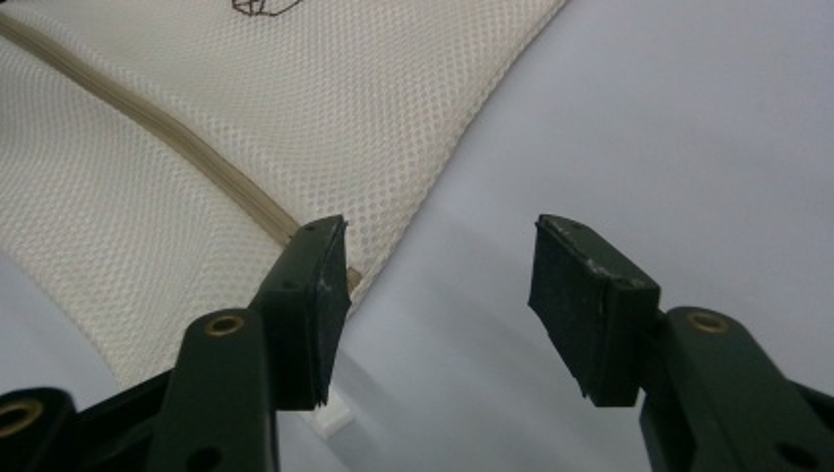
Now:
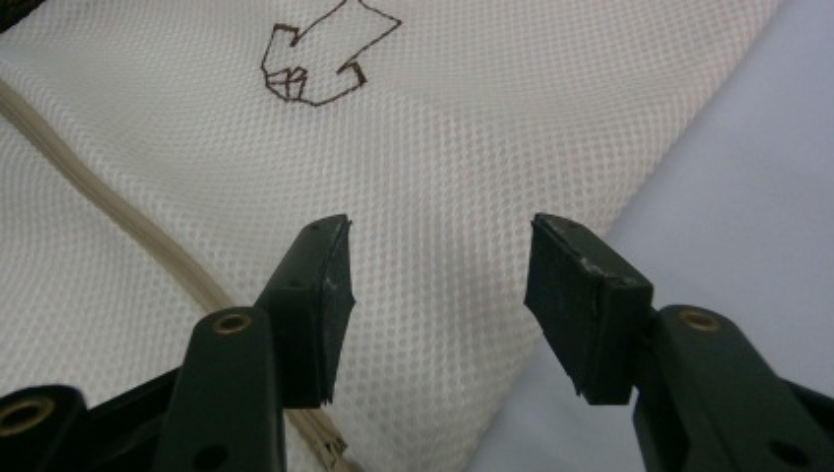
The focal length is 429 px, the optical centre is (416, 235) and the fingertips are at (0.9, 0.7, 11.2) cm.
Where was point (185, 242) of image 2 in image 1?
[185, 117]
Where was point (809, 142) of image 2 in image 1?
out of view
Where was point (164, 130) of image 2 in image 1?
[154, 39]
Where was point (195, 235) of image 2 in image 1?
[195, 112]
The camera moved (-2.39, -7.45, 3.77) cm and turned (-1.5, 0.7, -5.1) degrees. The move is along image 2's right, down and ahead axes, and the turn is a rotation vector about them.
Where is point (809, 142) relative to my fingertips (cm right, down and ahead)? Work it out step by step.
In image 1: out of view, so can't triangulate
Depth ≈ 15.7 cm
Right of the camera = (x − centre x) × depth / focal length = (809 − 416) × 15.7 / 429 = 14.4 cm
Down from the camera = (y − centre y) × depth / focal length = (142 − 235) × 15.7 / 429 = -3.4 cm
From the fingertips = (right, down, depth) − fingertips = (14.4, -3.4, 15.7) − (0.9, 0.7, 11.2) = (13.5, -4.1, 4.5) cm
Is that point where the fingertips would close? no
